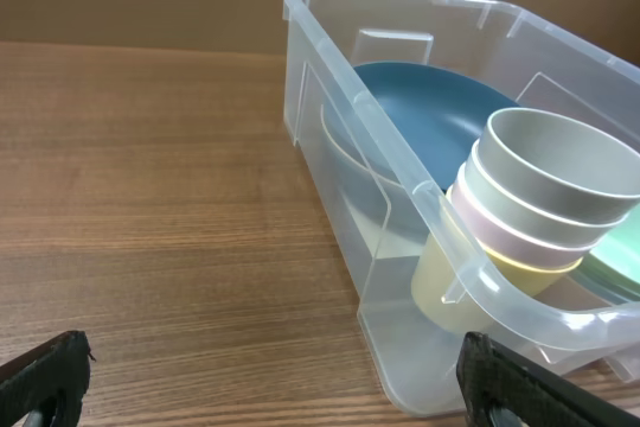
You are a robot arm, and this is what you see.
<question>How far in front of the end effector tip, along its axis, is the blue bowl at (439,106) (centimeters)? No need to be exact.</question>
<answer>Something like 34 cm.</answer>
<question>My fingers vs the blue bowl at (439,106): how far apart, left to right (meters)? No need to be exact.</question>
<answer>0.17 m to the right or so.</answer>
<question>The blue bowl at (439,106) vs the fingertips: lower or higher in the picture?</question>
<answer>The blue bowl at (439,106) is higher in the picture.</answer>
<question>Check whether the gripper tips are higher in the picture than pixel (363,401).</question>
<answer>Yes.</answer>
